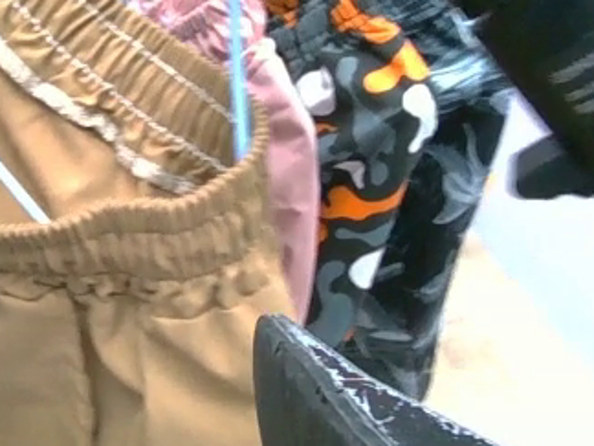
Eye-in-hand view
what is distance of the spot at (506, 100) to the camera
roughly 47.3 cm
Checking: how far is the spot at (587, 78) from my camera right now?
roughly 20.7 cm
Tell me the distance from the camera to the spot at (582, 303).
roughly 101.0 cm
